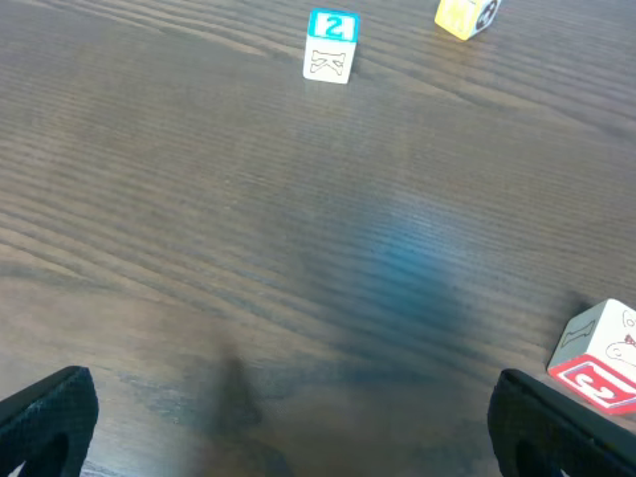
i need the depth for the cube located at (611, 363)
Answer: 162 mm.
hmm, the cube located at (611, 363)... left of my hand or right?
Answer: Right.
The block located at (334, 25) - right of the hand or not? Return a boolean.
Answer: True
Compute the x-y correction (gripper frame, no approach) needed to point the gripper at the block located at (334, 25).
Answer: Right 27 mm, up 74 mm.
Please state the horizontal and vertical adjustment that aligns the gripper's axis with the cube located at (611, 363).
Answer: Right 123 mm, down 42 mm.
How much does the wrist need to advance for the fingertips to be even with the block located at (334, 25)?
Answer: 215 mm.
